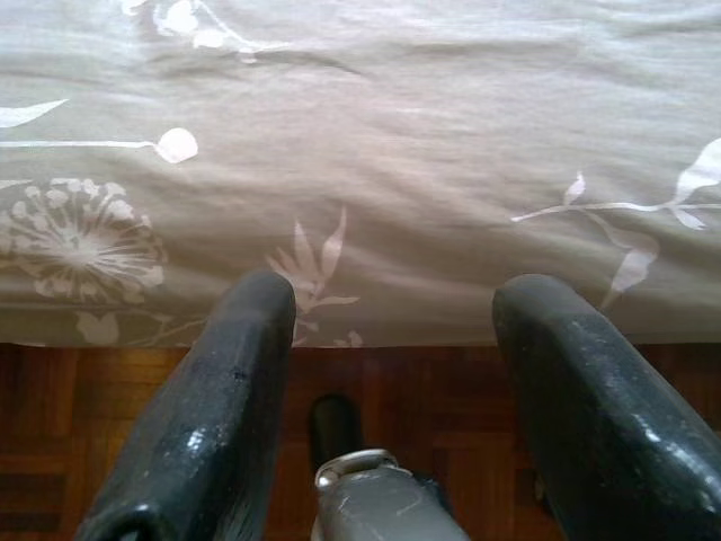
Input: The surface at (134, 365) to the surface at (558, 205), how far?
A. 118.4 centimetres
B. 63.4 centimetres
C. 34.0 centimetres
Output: B
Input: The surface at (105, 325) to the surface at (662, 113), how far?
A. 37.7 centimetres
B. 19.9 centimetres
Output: A
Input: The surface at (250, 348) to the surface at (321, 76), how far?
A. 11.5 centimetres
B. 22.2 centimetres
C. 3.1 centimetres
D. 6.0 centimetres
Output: B
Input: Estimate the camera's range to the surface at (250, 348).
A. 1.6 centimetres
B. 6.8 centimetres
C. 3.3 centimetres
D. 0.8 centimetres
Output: B
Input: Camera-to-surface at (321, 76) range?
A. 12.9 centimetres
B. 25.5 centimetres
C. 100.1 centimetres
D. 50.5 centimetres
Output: B
